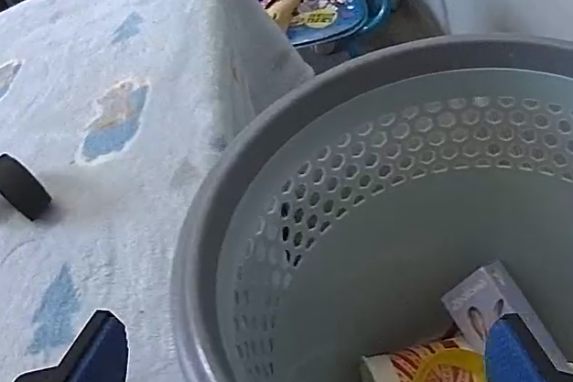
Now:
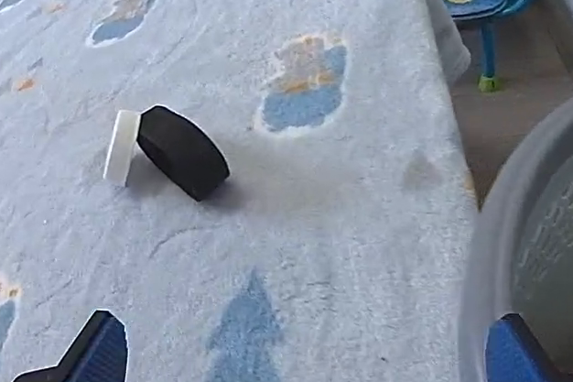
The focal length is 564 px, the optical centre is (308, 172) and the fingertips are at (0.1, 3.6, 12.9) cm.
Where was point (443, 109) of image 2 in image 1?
[211, 122]
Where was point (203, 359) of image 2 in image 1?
[29, 330]
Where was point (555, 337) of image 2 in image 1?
[366, 304]
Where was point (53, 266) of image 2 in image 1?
out of view
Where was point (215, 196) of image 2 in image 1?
[44, 216]
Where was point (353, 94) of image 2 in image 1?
[147, 122]
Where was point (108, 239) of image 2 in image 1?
out of view
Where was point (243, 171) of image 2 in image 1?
[63, 194]
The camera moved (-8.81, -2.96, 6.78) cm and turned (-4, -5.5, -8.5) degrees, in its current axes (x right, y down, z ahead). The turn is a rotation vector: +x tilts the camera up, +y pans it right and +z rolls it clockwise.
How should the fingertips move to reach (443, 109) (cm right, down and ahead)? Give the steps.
Same point in image 1: (211, 122)
Lens distortion: small
Corrected for the turn = (211, 122) rotated by (4, 5.5, 8.5) degrees = (276, 73)
Parallax in x = 276 - 443 = -167 px
Pixels from centre = 276 - 308 = -32 px
Depth = (focal length * move right - pixels from centre * move ahead) / parallax = (564 * (-8.81) - (-32) * 6.78) / (-167) = (-4968.84 - (-216.96)) / (-167) = -4751.88 / (-167) = 28.5 cm
Right of the camera ~ 7.0 cm
Down from the camera ~ -3.2 cm
Offset = (right, down, depth) - fingertips = (7.0, -3.2, 28.5) - (0.1, 3.6, 12.9) = (6.9, -6.8, 15.6) cm
Between the fingers? no
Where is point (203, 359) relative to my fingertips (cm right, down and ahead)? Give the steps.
Same point in image 1: (29, 330)
Lens distortion: too large to triangulate
Depth ~ 20.8 cm
Right of the camera ~ -4.1 cm
Down from the camera ~ 7.3 cm
Offset = (right, down, depth) - fingertips = (-4.1, 7.3, 20.8) - (0.1, 3.6, 12.9) = (-4.2, 3.7, 7.9) cm
Between the fingers? no
